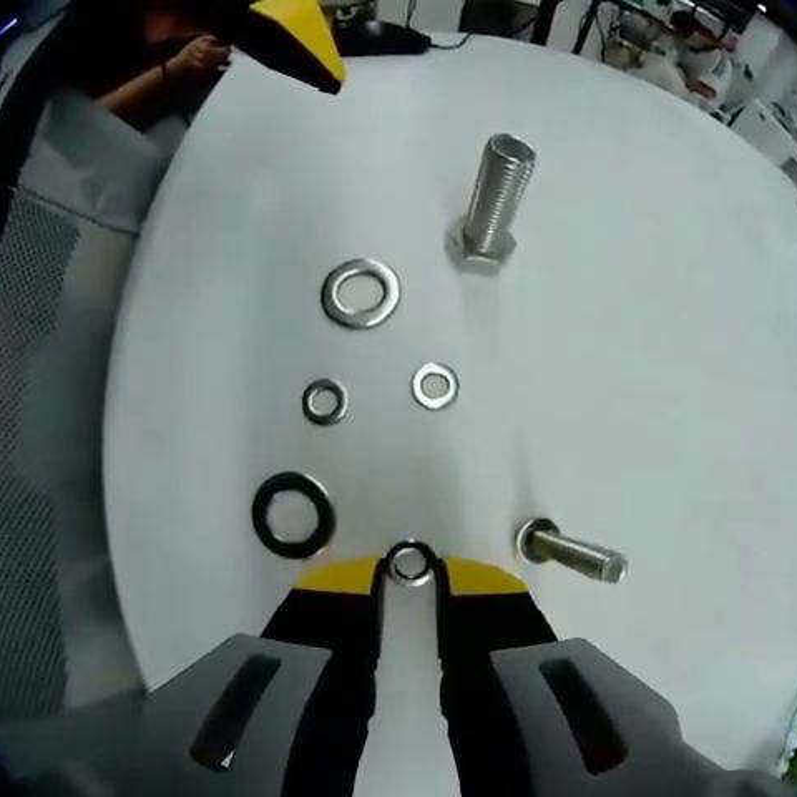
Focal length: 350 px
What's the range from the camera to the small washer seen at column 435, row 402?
Around 141 mm
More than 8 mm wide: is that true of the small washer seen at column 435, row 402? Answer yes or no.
Yes
